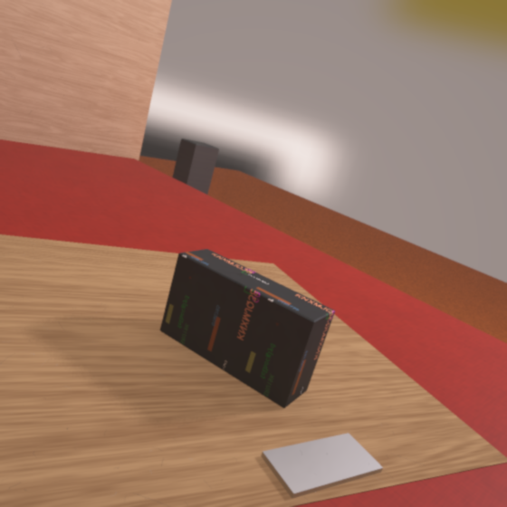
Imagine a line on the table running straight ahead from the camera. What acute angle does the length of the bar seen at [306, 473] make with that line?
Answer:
53 degrees.
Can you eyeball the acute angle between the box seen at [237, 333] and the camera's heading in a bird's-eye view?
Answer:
61 degrees.
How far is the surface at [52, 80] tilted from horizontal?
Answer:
90 degrees.
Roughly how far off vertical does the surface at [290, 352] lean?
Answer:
0 degrees.
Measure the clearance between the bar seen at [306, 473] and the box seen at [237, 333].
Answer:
3.2 cm.
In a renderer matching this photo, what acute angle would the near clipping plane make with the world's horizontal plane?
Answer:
74 degrees.
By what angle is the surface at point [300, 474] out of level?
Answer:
0 degrees.
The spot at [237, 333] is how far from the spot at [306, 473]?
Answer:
9.9 cm.
